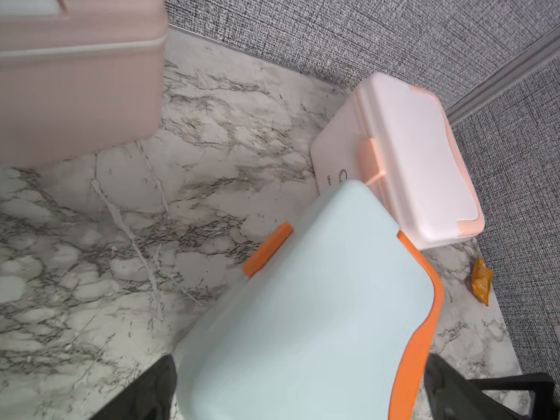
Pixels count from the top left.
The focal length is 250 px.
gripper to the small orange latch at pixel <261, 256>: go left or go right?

left

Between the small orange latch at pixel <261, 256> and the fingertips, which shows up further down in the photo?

the fingertips

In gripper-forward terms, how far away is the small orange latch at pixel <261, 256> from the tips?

9 cm

